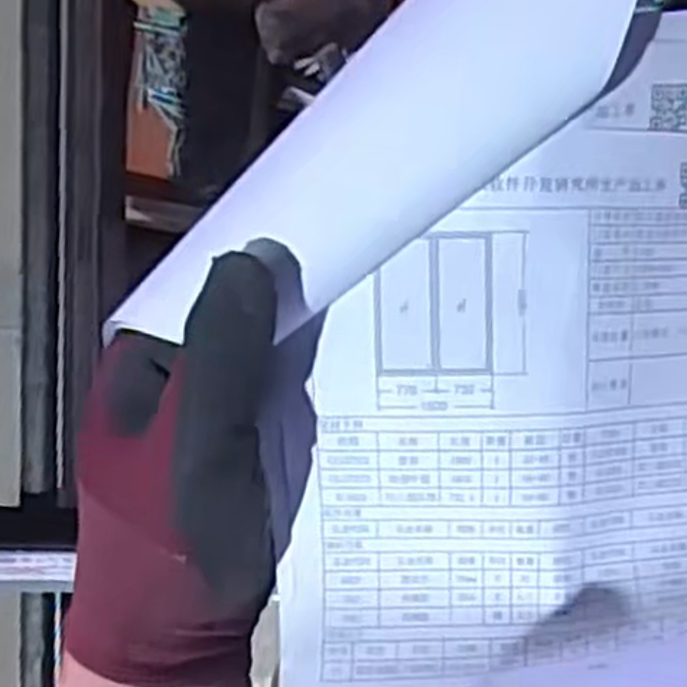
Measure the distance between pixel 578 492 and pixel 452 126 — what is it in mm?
133

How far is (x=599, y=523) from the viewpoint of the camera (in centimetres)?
35.7

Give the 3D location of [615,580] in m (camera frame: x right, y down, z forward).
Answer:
(0.099, 0.086, 0.356)

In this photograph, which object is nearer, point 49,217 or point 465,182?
point 465,182

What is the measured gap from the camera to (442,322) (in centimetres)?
35.0

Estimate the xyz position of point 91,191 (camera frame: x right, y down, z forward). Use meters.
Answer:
(-0.177, -0.106, 0.797)

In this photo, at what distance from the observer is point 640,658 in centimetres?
32.4

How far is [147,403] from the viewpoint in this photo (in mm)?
334

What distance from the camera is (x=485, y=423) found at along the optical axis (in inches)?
13.83

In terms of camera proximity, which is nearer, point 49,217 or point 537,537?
point 537,537

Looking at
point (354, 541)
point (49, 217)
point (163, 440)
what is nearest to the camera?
point (163, 440)

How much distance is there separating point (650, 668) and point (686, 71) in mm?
204

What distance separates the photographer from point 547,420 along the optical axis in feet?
1.146

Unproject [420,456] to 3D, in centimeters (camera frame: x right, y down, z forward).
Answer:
(2.7, 4.0, 35.7)

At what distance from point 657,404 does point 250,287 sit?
15.1cm

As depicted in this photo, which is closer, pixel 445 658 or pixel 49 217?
pixel 445 658

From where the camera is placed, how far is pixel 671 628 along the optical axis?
0.331m

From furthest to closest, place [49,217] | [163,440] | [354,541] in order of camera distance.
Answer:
[49,217], [354,541], [163,440]

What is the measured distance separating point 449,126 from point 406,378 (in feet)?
0.283

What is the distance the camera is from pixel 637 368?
0.357m

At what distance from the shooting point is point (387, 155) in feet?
1.186

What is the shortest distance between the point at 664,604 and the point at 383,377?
0.419ft

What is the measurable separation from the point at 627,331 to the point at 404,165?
0.096m
